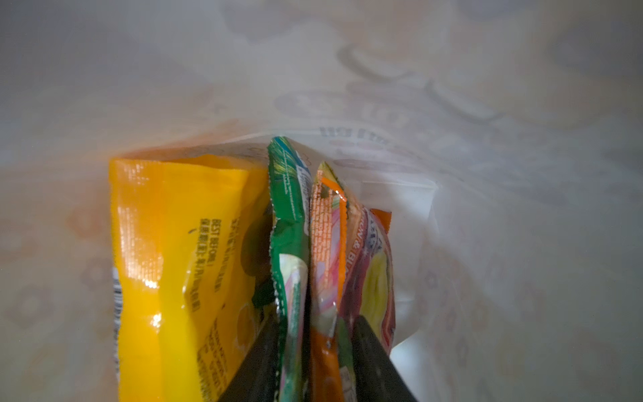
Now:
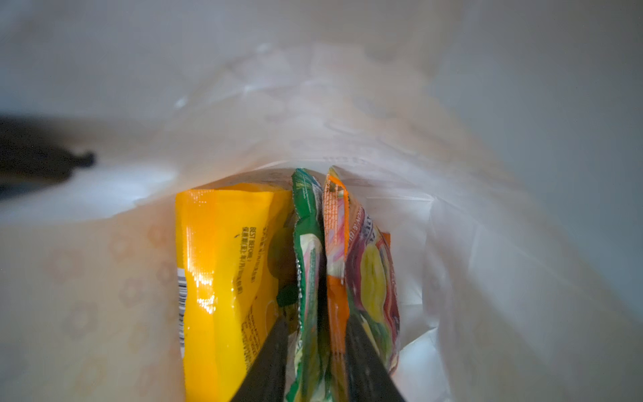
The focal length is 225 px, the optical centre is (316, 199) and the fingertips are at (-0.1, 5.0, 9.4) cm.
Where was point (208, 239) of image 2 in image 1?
[151, 233]
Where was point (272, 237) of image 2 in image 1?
[247, 229]
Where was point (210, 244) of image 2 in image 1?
[154, 240]
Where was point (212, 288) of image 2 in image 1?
[158, 300]
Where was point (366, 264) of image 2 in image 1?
[369, 282]
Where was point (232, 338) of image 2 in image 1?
[184, 370]
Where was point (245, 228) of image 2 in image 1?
[204, 221]
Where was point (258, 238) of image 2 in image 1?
[225, 235]
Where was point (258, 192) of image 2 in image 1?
[227, 169]
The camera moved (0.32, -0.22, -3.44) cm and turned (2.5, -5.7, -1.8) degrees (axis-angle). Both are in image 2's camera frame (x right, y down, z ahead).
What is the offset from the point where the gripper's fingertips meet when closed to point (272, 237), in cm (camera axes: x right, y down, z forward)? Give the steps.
Same point in image 1: (247, 229)
Lens distortion: small
With the camera's turn undone = (247, 229) rotated by (-2.5, 5.7, 1.8) degrees = (269, 236)
Shift in x = 269 − 272 = -3 px, too small to triangulate
Estimated depth ≈ 13.9 cm
Right of the camera ≈ -2.7 cm
Down from the camera ≈ 2.1 cm
Offset = (right, down, depth) − fingertips = (-2.7, 2.1, 13.9) − (-0.1, 5.0, 9.4) = (-2.6, -2.9, 4.5) cm
Between the fingers? no
